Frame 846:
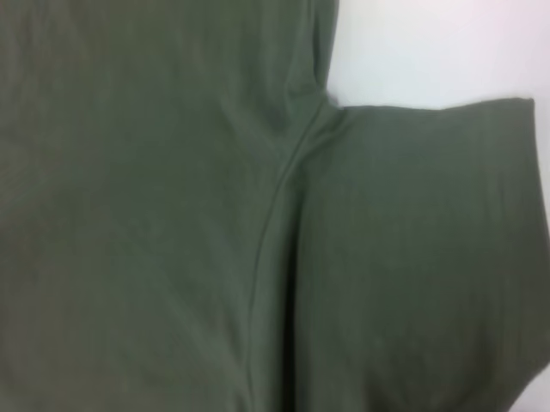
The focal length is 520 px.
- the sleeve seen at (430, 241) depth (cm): 21.1
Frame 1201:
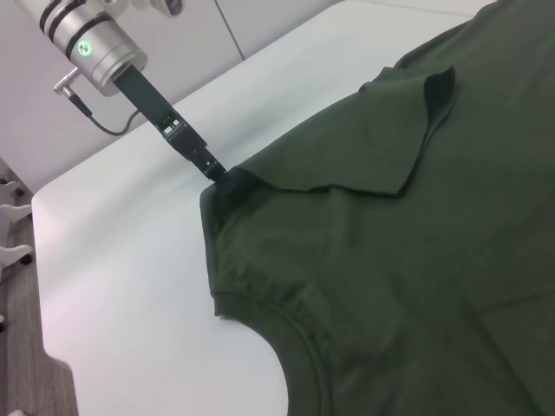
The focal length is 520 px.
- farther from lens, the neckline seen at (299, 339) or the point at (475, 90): point at (475, 90)
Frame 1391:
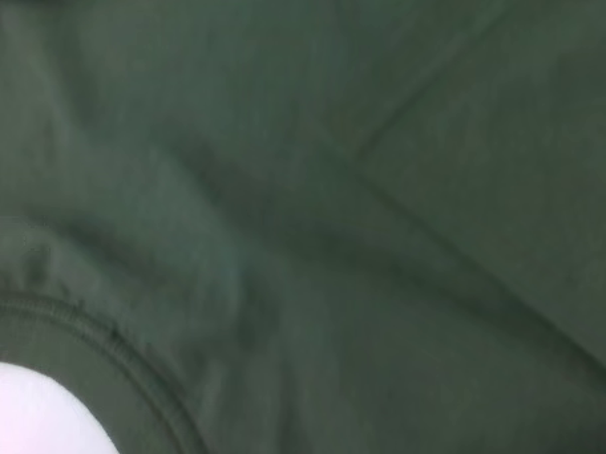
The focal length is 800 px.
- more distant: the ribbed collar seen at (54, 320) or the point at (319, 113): ribbed collar seen at (54, 320)
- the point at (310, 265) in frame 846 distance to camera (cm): 23.1
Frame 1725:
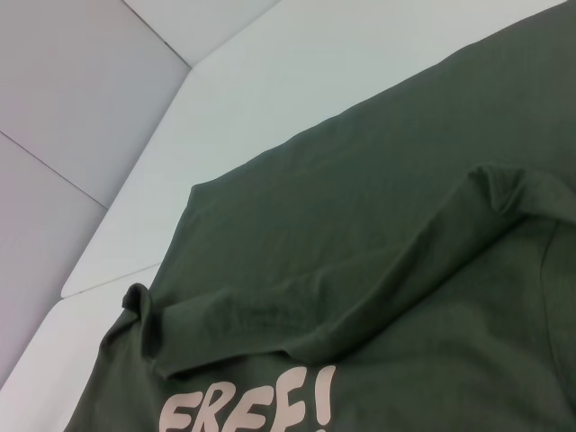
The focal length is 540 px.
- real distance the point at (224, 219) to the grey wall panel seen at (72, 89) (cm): 54.6
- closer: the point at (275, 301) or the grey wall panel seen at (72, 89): point at (275, 301)
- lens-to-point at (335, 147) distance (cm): 52.1
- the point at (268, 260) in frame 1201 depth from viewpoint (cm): 44.4
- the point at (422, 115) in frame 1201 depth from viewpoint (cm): 49.6
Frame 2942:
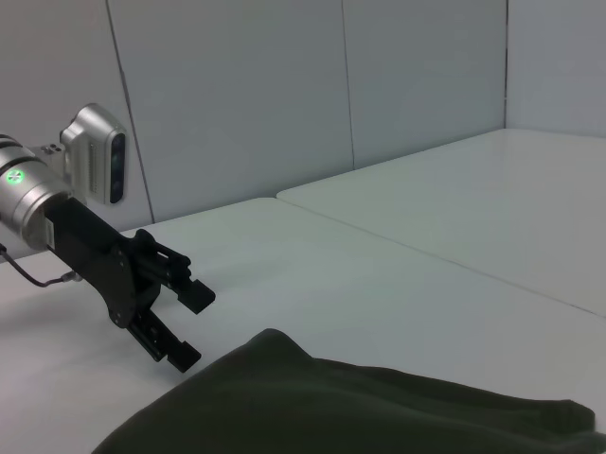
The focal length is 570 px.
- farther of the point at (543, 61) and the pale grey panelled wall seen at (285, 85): point at (543, 61)
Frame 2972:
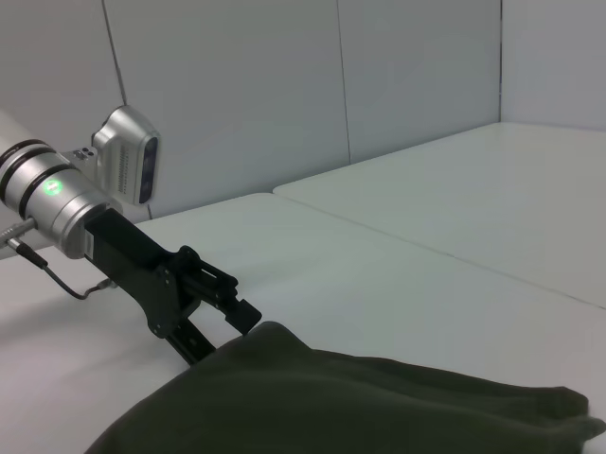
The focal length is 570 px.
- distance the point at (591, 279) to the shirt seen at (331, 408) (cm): 29.6
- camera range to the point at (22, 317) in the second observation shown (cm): 211.4
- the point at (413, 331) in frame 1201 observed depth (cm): 33.2
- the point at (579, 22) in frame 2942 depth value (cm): 103.1
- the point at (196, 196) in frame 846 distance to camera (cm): 26.4
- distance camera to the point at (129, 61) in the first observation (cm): 30.5
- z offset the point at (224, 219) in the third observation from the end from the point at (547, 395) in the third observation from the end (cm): 36.8
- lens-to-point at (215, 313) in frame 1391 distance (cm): 26.7
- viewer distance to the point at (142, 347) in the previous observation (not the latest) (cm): 53.1
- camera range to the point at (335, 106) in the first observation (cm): 23.5
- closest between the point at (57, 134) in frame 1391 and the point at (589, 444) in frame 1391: point at (589, 444) in frame 1391
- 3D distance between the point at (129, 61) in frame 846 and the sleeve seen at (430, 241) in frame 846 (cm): 20.1
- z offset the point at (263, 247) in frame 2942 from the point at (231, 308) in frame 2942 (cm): 15.1
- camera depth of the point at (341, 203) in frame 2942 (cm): 88.0
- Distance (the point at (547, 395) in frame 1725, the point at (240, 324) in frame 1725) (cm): 23.2
